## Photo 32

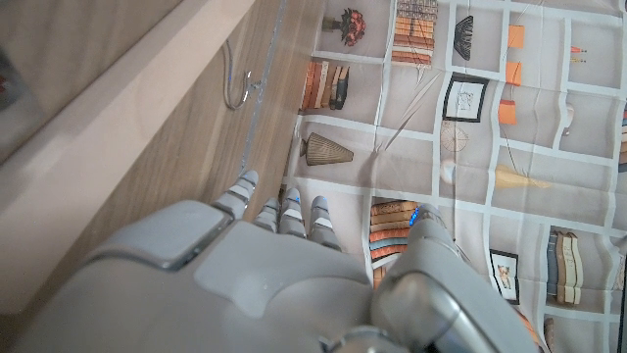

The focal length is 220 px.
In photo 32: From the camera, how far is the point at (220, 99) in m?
0.189m
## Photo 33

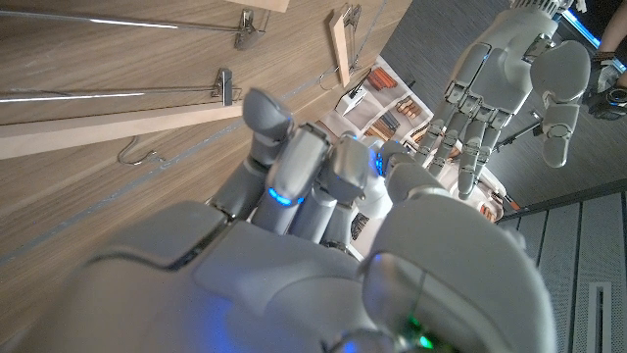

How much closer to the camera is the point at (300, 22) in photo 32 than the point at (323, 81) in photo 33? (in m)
0.249m
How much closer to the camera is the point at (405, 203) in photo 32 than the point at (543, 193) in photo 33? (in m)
1.224m
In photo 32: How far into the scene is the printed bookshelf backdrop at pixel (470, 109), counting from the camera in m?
0.556m
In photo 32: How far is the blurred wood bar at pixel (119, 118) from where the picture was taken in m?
0.092m
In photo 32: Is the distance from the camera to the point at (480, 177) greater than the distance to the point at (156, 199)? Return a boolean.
true
